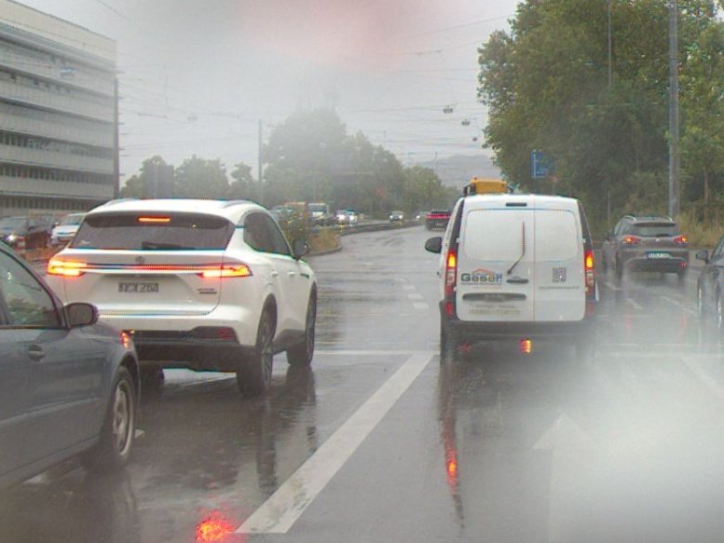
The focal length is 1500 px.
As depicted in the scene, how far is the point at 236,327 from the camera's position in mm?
12860

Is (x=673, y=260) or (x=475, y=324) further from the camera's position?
(x=673, y=260)

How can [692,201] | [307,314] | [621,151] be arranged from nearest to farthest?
[307,314] → [692,201] → [621,151]

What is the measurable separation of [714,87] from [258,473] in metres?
49.3

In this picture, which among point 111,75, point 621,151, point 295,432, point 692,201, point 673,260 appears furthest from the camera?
point 621,151

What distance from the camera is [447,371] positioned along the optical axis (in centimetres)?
1554

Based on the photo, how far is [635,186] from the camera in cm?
7457

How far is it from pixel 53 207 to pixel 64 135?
22.3 inches

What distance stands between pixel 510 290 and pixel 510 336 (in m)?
0.47

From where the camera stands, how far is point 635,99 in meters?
74.2

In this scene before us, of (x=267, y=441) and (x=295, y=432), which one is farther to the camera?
(x=295, y=432)

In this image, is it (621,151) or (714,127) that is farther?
(621,151)

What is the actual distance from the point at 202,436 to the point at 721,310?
897 centimetres

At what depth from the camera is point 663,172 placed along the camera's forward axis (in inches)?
2922

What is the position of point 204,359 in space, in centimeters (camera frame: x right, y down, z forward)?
(-131, 70, 1312)

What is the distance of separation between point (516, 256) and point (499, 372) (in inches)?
46.6

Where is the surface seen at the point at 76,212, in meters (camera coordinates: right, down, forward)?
(-2.30, -0.47, 12.77)

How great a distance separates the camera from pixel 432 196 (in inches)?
635

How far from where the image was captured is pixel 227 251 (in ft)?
42.3

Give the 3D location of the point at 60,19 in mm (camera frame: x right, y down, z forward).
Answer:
(-2424, -1960, 12617)

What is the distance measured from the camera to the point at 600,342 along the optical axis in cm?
1597

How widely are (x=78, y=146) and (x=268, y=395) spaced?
254 centimetres

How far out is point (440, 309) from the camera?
16.0 metres
